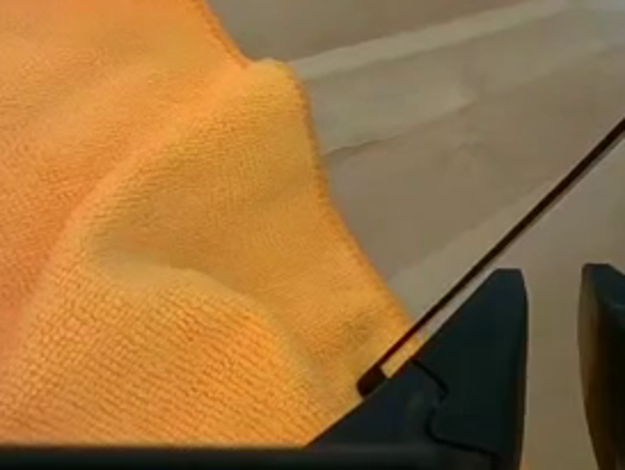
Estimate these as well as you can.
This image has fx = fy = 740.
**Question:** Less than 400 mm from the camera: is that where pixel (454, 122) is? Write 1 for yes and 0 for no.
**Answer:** 1

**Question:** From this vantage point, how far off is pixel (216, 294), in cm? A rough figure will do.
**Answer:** 21 cm

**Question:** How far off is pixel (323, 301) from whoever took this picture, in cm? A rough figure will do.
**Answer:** 24 cm

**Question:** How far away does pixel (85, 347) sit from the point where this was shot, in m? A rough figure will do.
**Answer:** 0.19 m

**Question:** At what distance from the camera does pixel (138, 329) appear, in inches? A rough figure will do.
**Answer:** 8 in

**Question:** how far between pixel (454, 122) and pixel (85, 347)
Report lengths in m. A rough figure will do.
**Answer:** 0.19 m

